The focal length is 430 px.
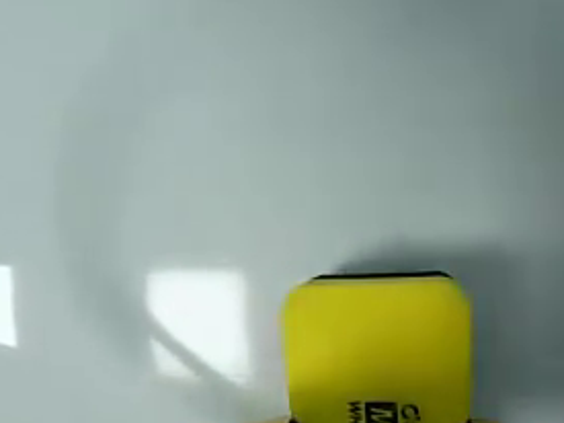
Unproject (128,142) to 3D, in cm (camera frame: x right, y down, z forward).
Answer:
(-6.4, -2.8, 16.9)

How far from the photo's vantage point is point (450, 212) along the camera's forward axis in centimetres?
13.4

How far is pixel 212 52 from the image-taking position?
162mm

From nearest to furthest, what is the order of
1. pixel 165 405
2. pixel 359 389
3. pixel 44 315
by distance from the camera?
pixel 359 389, pixel 165 405, pixel 44 315

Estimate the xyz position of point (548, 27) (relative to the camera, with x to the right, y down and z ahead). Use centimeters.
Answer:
(9.4, -7.1, 12.8)

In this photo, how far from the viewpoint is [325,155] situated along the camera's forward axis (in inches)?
5.77

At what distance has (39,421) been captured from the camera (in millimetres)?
180

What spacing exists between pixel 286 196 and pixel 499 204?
72mm

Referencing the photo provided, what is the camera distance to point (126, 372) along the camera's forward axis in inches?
6.46

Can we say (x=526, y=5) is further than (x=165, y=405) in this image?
No

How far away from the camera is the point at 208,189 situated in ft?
0.52

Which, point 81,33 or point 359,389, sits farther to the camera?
point 81,33

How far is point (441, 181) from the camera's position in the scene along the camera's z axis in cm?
13.5

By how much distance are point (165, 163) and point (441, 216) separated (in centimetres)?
10.4

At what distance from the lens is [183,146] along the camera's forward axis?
0.16 meters

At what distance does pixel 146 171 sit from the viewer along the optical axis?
6.52 inches

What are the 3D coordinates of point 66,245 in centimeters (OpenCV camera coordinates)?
(-9.7, 1.3, 17.6)

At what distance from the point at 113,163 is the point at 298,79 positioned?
0.271 feet

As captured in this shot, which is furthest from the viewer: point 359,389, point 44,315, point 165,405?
point 44,315

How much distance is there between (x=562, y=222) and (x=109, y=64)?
0.634ft

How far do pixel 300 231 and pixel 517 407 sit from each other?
9.9 centimetres

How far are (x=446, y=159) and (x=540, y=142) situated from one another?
3.4cm

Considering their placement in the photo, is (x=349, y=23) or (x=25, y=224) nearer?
(x=349, y=23)
